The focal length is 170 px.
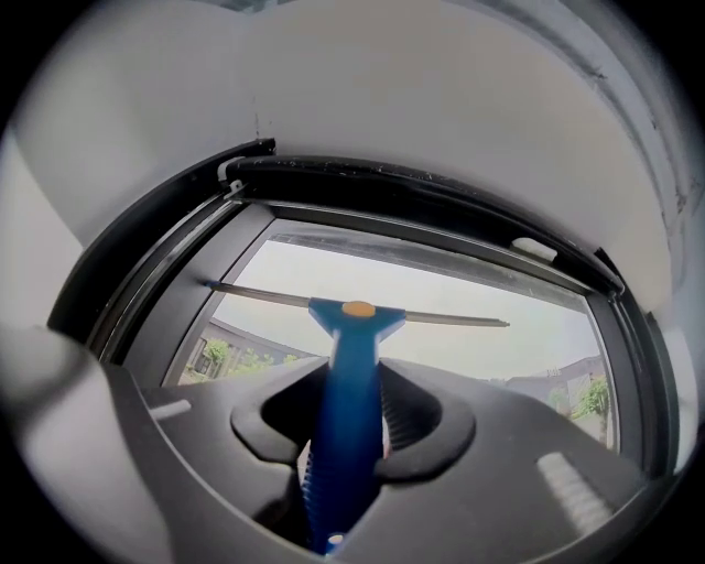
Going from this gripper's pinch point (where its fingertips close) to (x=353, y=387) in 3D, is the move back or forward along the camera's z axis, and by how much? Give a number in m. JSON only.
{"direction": "back", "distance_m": 0.023}

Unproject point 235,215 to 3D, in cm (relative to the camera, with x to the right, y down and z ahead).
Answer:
(-14.8, -7.9, 17.1)

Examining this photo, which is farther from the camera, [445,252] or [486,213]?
[445,252]

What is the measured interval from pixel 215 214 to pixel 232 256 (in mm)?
58

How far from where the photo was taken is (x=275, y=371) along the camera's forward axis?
7.4 centimetres

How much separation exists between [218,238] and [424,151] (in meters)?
0.317

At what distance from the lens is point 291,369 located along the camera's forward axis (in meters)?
0.080

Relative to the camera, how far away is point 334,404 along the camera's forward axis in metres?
0.076

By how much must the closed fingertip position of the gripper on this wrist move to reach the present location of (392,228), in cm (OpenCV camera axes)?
(6.0, -12.6, 12.3)

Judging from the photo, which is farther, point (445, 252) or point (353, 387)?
point (445, 252)

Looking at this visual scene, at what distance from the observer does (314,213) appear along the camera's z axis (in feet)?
0.780

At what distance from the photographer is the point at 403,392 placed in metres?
0.072

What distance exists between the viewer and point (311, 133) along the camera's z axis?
22.7 cm

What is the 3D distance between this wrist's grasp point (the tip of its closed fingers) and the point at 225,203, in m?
0.208

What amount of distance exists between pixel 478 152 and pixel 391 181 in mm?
203

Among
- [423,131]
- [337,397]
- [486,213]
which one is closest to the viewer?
[337,397]

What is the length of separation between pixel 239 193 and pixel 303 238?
109 mm

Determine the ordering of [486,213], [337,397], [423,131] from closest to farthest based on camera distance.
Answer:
1. [337,397]
2. [486,213]
3. [423,131]

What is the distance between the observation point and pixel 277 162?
150mm

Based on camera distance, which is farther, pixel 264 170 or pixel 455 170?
pixel 455 170

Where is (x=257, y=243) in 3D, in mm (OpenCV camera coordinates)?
(-145, -52, 222)

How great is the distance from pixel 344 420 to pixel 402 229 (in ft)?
0.735

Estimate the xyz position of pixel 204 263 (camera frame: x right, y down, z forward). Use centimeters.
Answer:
(-16.2, -1.7, 14.2)

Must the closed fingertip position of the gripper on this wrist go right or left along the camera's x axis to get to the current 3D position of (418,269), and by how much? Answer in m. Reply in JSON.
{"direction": "right", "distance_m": 0.097}

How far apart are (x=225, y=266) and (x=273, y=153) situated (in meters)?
0.234

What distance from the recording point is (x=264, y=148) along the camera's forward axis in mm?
224

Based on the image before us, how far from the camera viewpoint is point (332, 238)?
0.246 meters
